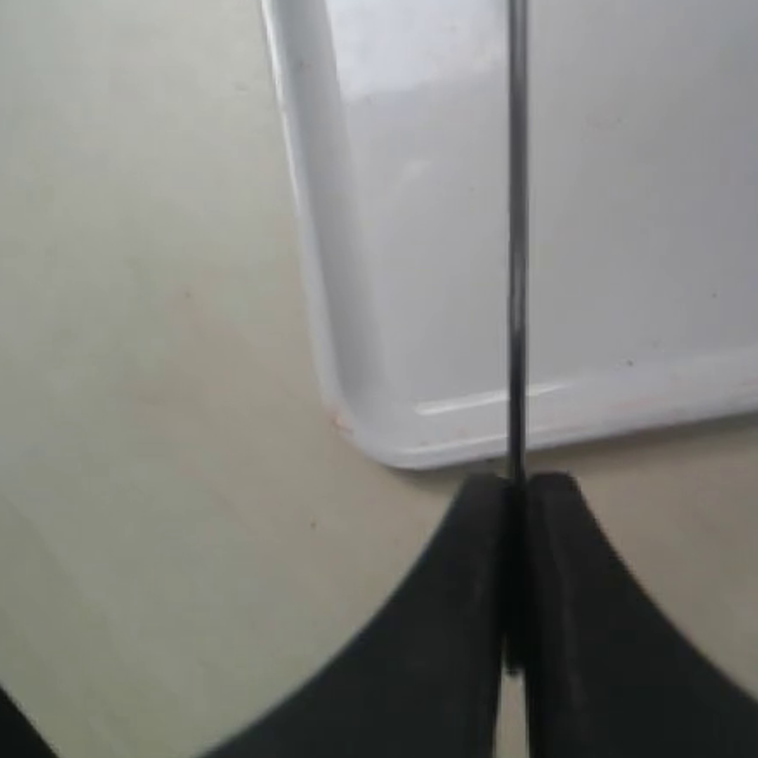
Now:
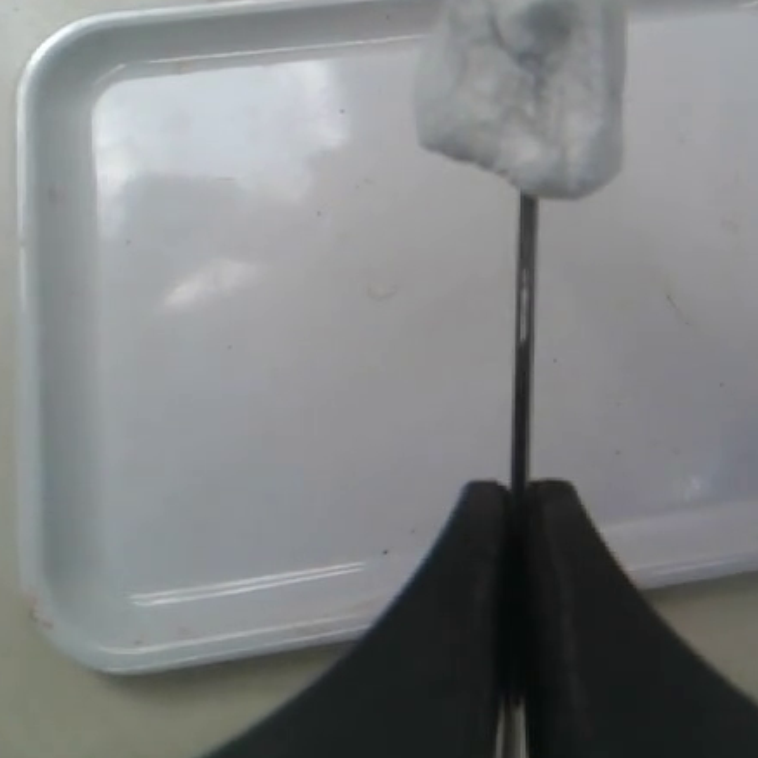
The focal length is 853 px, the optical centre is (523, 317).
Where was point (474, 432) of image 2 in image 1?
[703, 248]
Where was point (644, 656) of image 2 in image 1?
on the gripper
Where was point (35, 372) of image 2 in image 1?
[311, 221]
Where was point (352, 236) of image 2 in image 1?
[570, 70]
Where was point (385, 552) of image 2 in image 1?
[628, 362]
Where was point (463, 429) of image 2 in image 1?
[693, 246]
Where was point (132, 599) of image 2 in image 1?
[414, 409]
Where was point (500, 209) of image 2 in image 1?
[715, 24]
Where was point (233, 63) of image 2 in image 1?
out of view
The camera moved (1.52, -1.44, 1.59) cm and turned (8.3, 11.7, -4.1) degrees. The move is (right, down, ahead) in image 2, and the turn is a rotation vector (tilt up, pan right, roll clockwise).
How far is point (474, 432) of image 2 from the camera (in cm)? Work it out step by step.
Same point in image 1: (703, 248)
Lens distortion: small
With the camera's turn undone = (703, 248) rotated by (-8.3, -11.7, 4.1) degrees = (526, 379)
Shift in y = 379 - 432 = -53 px
Pixels from centre = 379 - 317 = 62 px
Depth = (focal length × move down - pixels from centre × move ahead) / shift = (853 × (-1.44) - 62 × 1.59) / (-53) = (-1228.32 - 98.58) / (-53) = -1326.9 / (-53) = 25.0 cm
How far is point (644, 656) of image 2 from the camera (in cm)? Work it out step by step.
Same point in image 1: it moves with the camera, so can't triangulate
Estimated depth ≈ 7.5 cm
